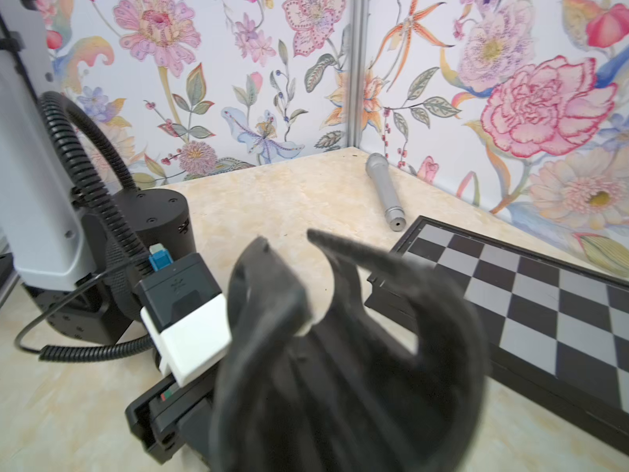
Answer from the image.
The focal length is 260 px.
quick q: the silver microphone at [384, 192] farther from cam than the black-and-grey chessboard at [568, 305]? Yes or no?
Yes.
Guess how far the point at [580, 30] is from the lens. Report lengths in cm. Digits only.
33.1
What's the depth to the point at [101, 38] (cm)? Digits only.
47.0
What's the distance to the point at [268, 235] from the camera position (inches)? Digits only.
16.7
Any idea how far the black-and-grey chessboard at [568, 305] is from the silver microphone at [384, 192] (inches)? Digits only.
10.9
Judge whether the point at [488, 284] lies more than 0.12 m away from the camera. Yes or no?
Yes.
